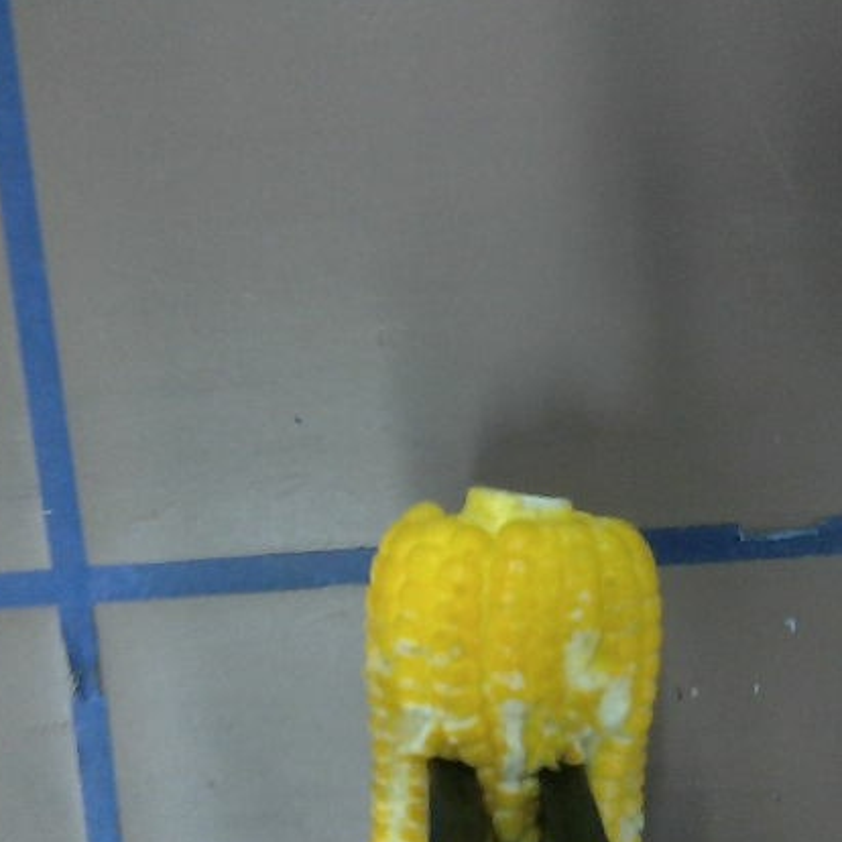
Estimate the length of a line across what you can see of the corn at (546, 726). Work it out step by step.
Real span ≈ 4.7 cm
Edge pixels: (371, 726), (649, 726)
Span in pixels = 649 - 371 = 278 px
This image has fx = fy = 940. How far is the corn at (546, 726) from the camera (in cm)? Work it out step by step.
Depth = focal length × real span / span in pixels = 940 × 4.7 / 278 = 15.9 cm
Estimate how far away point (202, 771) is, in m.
0.255
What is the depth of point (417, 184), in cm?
23.6
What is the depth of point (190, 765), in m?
0.255
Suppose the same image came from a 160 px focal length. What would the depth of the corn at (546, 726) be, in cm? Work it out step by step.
Depth = focal length × real span / span in pixels = 160 × 4.7 / 278 = 2.7 cm
